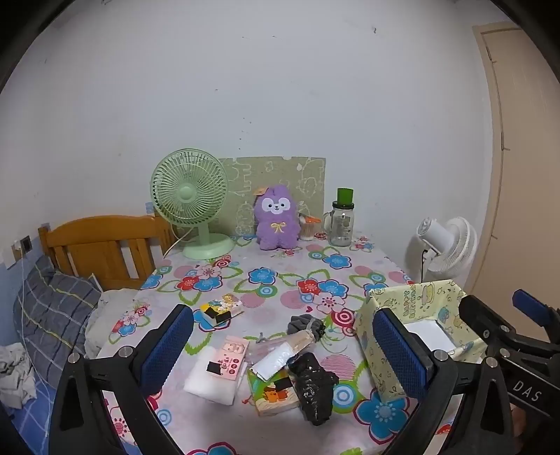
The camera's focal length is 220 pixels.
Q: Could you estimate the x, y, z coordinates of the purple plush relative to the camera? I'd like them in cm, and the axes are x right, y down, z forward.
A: (-1.0, -5.1, 66.6)
